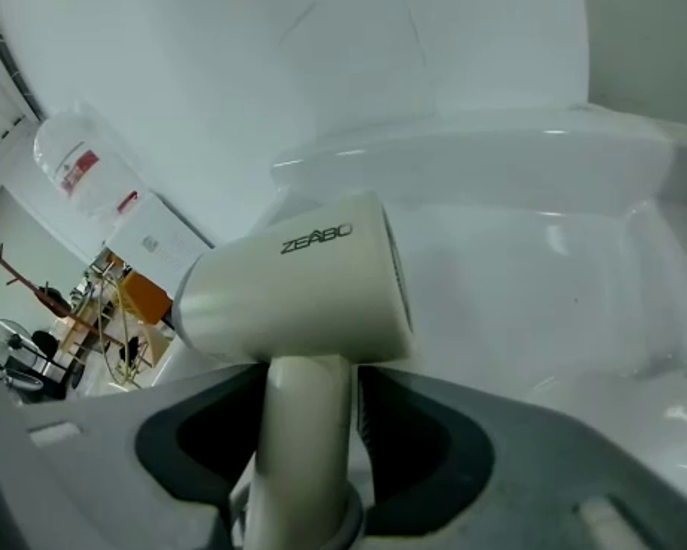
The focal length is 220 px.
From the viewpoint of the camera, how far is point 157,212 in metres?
0.69

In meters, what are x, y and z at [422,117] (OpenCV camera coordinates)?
(0.058, -0.108, 0.133)

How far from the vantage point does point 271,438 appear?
0.07m

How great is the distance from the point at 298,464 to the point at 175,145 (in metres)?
0.51

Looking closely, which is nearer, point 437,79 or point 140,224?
point 437,79

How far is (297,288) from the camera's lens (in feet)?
0.24

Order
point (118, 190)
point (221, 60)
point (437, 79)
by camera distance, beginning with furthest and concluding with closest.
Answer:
point (118, 190)
point (221, 60)
point (437, 79)

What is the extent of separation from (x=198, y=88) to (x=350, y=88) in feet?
0.66

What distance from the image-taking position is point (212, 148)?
0.28 m

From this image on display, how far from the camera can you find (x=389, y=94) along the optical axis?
0.423 ft

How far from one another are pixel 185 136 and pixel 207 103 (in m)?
0.13

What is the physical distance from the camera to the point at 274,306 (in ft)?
0.25

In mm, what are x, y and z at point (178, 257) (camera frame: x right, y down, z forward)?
(-707, -69, 812)

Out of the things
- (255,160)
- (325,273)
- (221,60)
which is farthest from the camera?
(255,160)

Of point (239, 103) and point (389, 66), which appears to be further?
point (239, 103)

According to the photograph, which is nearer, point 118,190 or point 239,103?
point 239,103

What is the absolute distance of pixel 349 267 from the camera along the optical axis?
0.230ft

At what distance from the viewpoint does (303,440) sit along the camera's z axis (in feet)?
0.24

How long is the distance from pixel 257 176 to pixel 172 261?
2.606 ft

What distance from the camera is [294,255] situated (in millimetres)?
74

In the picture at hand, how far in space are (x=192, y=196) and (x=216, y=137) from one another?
13.25 inches

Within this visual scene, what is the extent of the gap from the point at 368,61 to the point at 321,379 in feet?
0.60

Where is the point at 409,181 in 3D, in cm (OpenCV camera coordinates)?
(5.6, -7.7, 17.7)
